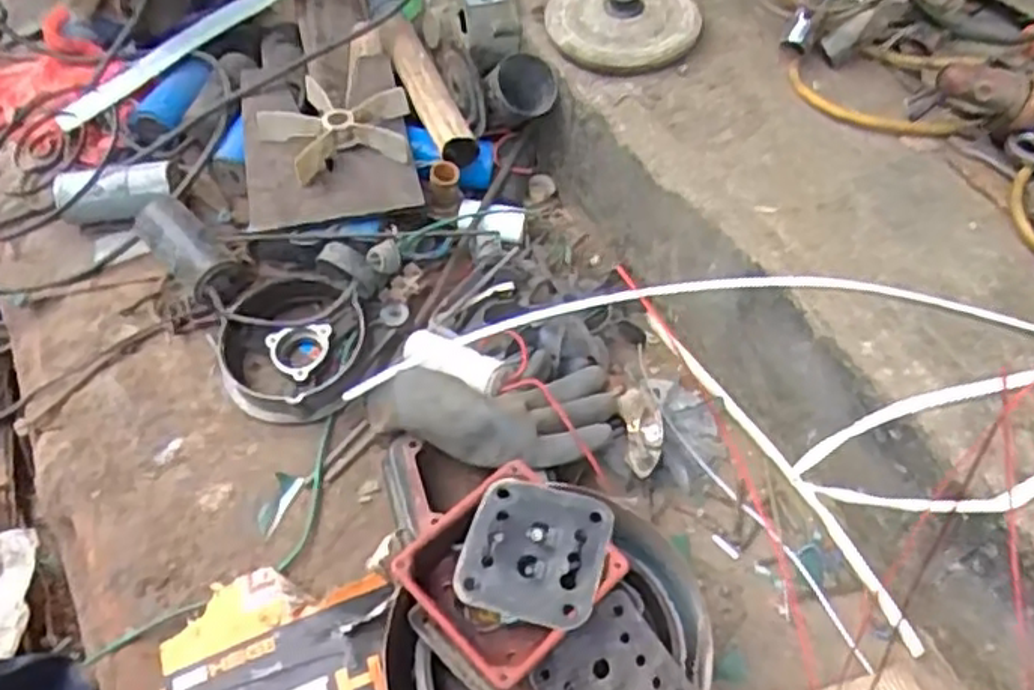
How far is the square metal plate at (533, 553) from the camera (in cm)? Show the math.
Endpoints: (547, 483), (505, 623)
Real span ≈ 8.9 cm
Apparent span = √((547 − 505)² + (623 − 483)²) = 146 px
Focal length ≈ 860 px
Depth = focal length × real span / apparent span = 860 × 8.9 / 146 = 52.4 cm
